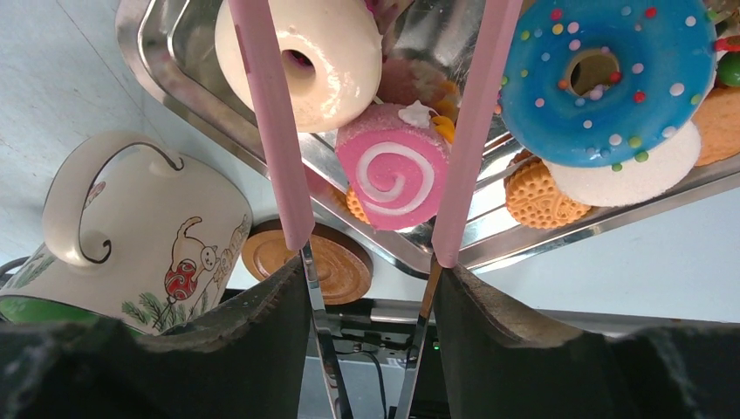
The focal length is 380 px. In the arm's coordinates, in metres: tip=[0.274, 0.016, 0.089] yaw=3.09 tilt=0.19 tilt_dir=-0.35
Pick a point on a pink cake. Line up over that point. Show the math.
Pink cake: pixel (392, 147)
Going straight down, the gripper lands at: (387, 183)
Error right in the image ≈ 0.002 m
Error up in the image ≈ 0.017 m
Image right, in the arm's axes = (cos(yaw), sin(yaw)) = (cos(3.09), sin(3.09)) = (-0.999, 0.052)
Image up, in the arm's axes = (-sin(yaw), cos(yaw)) = (-0.052, -0.999)
Move = error right × image right + error up × image up = 0.002 × (-0.999, 0.052) + 0.017 × (-0.052, -0.999) = (-0.003, -0.017) m
Goal = tip + move = (0.274, 0.016) + (-0.003, -0.017) = (0.271, -0.001) m
Distance to move = √((-0.003)² + (-0.017)²) = 0.017 m
Lined up before the move (within 0.02 m)? 0.017 < 0.02, so yes
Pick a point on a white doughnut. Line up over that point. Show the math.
White doughnut: pixel (599, 187)
Going straight down, the gripper lands at: (387, 183)
Error right in the image ≈ 0.098 m
Error up in the image ≈ -0.001 m
Image right, in the arm's axes = (cos(yaw), sin(yaw)) = (cos(3.09), sin(3.09)) = (-0.999, 0.052)
Image up, in the arm's axes = (-sin(yaw), cos(yaw)) = (-0.052, -0.999)
Move = error right × image right + error up × image up = 0.098 × (-0.999, 0.052) + (-0.001) × (-0.052, -0.999) = (-0.098, 0.006) m
Goal = tip + move = (0.274, 0.016) + (-0.098, 0.006) = (0.176, 0.022) m
Distance to move = √((-0.098)² + 0.006²) = 0.098 m
Lined up before the move (within 0.02 m)? 0.098 ≥ 0.02, so no
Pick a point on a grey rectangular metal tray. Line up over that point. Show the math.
Grey rectangular metal tray: pixel (162, 26)
Going straight down, the gripper lands at: (387, 183)
Error right in the image ≈ -0.112 m
Error up in the image ≈ 0.053 m
Image right, in the arm's axes = (cos(yaw), sin(yaw)) = (cos(3.09), sin(3.09)) = (-0.999, 0.052)
Image up, in the arm's axes = (-sin(yaw), cos(yaw)) = (-0.052, -0.999)
Move = error right × image right + error up × image up = -0.112 × (-0.999, 0.052) + 0.053 × (-0.052, -0.999) = (0.109, -0.059) m
Goal = tip + move = (0.274, 0.016) + (0.109, -0.059) = (0.383, -0.043) m
Distance to move = √(0.109² + (-0.059)²) = 0.124 m
Lined up before the move (within 0.02 m)? 0.124 ≥ 0.02, so no
